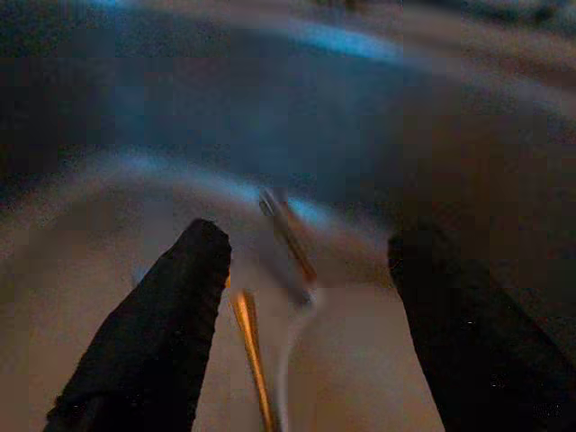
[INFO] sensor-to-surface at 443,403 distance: 71 mm
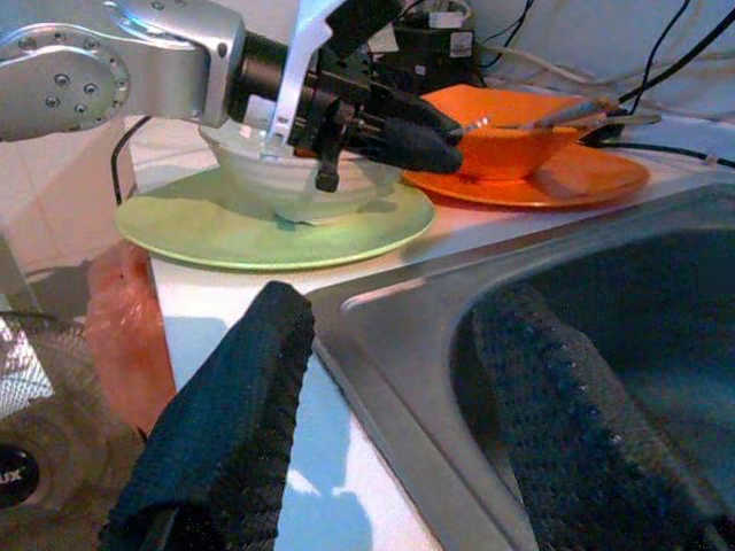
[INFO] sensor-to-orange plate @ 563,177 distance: 419 mm
